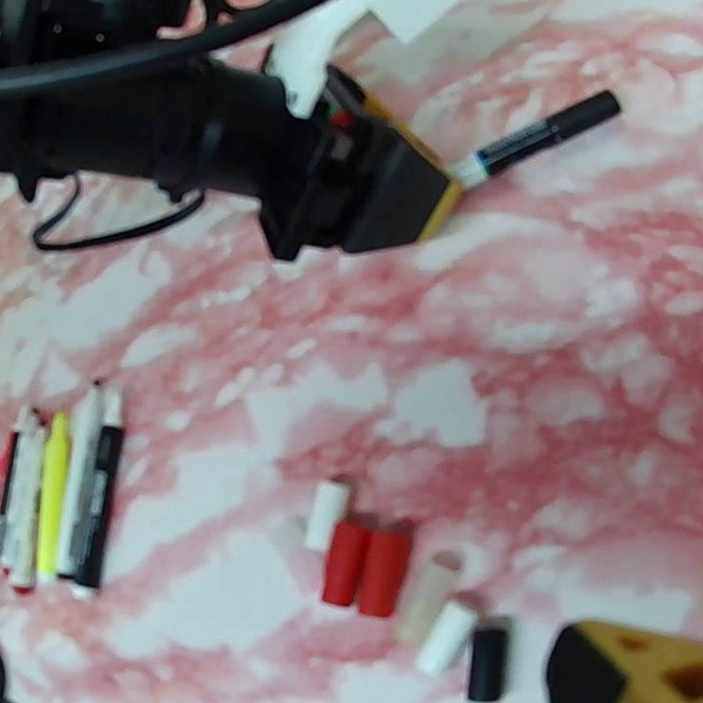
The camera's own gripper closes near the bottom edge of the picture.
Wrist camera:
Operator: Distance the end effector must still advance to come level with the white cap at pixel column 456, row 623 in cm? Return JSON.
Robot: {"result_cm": 10.1}
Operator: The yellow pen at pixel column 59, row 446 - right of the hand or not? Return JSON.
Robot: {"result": false}
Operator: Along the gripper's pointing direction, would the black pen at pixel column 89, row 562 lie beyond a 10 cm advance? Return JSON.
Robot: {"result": true}
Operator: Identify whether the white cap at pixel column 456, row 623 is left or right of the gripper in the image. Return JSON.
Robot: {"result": "right"}
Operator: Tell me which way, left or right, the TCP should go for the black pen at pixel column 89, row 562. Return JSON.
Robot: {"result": "left"}
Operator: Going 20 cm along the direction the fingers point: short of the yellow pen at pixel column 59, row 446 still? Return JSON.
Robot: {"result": true}
